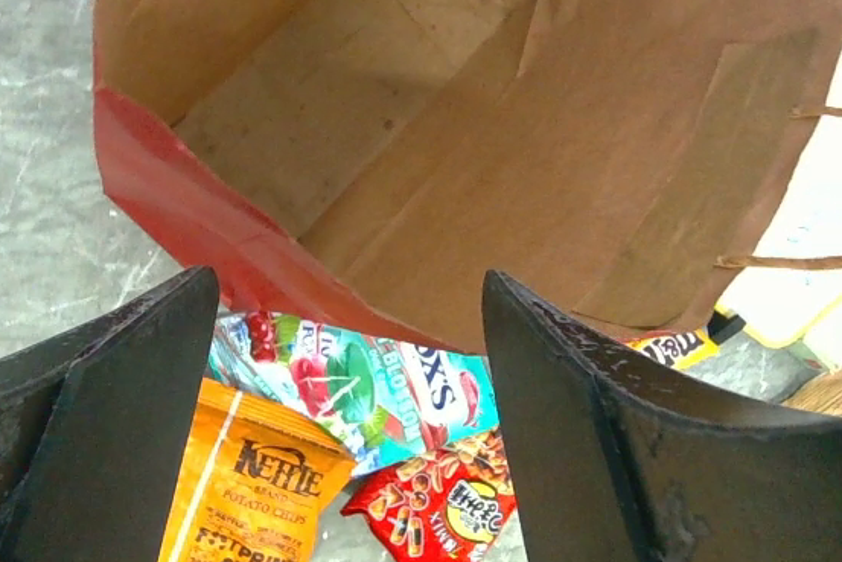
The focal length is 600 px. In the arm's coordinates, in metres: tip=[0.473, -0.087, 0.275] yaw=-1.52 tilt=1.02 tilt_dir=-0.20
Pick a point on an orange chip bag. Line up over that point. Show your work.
Orange chip bag: at (262, 469)
Where the gripper would land: (232, 274)
Gap right in the picture ≈ 0.014 m
Gap up in the picture ≈ -0.115 m
Picture right, in the arm's axes = (cos(yaw), sin(yaw)) = (cos(-1.52), sin(-1.52)) = (0.051, -0.999)
Picture up, in the arm's axes = (-sin(yaw), cos(yaw)) = (0.999, 0.051)
Move = gap right · picture right + gap up · picture up = 0.014 · (0.051, -0.999) + (-0.115) · (0.999, 0.051) = (-0.114, -0.020) m
Target = tip + move = (0.473, -0.087) + (-0.114, -0.020) = (0.359, -0.107) m
Length of the move = √((-0.114)² + (-0.020)²) = 0.116 m
Lined up before moving (within 0.02 m)? 0.116 ≥ 0.02, so no
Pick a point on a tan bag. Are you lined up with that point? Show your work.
Tan bag: at (439, 60)
Where the gripper would land: (232, 274)
Gap right in the picture ≈ 0.148 m
Gap up in the picture ≈ 0.161 m
Picture right, in the arm's axes = (cos(yaw), sin(yaw)) = (cos(-1.52), sin(-1.52)) = (0.051, -0.999)
Picture up, in the arm's axes = (-sin(yaw), cos(yaw)) = (0.999, 0.051)
Move = gap right · picture right + gap up · picture up = 0.148 · (0.051, -0.999) + 0.161 · (0.999, 0.051) = (0.168, -0.140) m
Target = tip + move = (0.473, -0.087) + (0.168, -0.140) = (0.641, -0.227) m
Length of the move = √(0.168² + (-0.140)²) = 0.219 m
Lined up (within 0.02 m)? 0.219 ≥ 0.02, so no
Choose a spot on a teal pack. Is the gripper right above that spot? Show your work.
Teal pack: at (395, 398)
Where the gripper would land: (232, 274)
Gap right in the picture ≈ 0.101 m
Gap up in the picture ≈ -0.080 m
Picture right, in the arm's axes = (cos(yaw), sin(yaw)) = (cos(-1.52), sin(-1.52)) = (0.051, -0.999)
Picture up, in the arm's axes = (-sin(yaw), cos(yaw)) = (0.999, 0.051)
Move = gap right · picture right + gap up · picture up = 0.101 · (0.051, -0.999) + (-0.080) · (0.999, 0.051) = (-0.075, -0.105) m
Target = tip + move = (0.473, -0.087) + (-0.075, -0.105) = (0.398, -0.192) m
Length of the move = √((-0.075)² + (-0.105)²) = 0.129 m
Lined up (within 0.02 m)? 0.129 ≥ 0.02, so no
